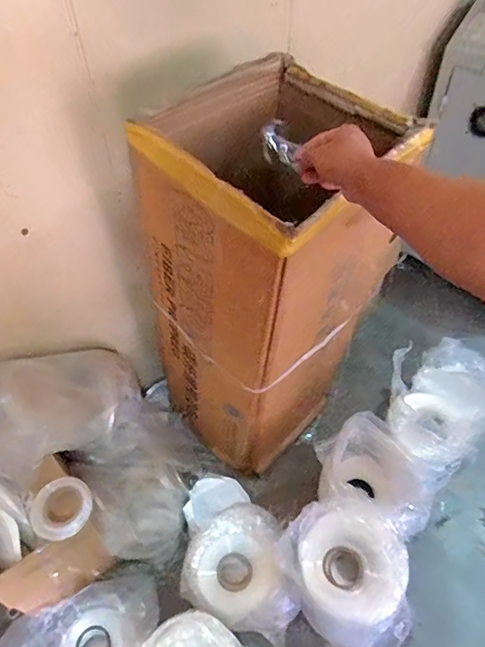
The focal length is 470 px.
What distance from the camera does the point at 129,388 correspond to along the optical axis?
4.988ft

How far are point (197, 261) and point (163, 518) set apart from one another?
823 mm

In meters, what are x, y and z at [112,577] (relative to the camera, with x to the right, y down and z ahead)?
(-0.381, 0.745, 1.369)

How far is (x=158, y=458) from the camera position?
4.951 feet

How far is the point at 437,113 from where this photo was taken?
2247 millimetres

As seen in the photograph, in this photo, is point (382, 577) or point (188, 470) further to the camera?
point (188, 470)

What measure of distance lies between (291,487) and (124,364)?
2.330 feet

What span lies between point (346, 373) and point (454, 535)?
716mm

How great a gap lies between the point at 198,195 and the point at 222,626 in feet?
3.299

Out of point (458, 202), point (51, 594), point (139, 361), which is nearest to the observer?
point (458, 202)

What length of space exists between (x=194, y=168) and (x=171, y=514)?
1.056 metres

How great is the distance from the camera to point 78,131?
115.7 cm

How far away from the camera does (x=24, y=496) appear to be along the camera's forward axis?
1231 mm

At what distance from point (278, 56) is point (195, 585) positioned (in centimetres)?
132.5

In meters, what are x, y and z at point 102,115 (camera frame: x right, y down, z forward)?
(-0.345, -0.514, 1.150)

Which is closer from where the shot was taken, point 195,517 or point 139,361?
point 195,517

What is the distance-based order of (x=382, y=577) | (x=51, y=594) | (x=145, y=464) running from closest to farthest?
(x=382, y=577)
(x=51, y=594)
(x=145, y=464)

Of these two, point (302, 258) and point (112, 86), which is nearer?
point (112, 86)

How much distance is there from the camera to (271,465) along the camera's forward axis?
1631mm

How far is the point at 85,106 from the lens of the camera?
1.124 metres

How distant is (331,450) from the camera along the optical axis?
1.413 meters

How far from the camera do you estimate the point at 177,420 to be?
1.858 meters

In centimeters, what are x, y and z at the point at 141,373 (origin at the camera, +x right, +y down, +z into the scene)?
(-40.3, 19.9, 186.0)
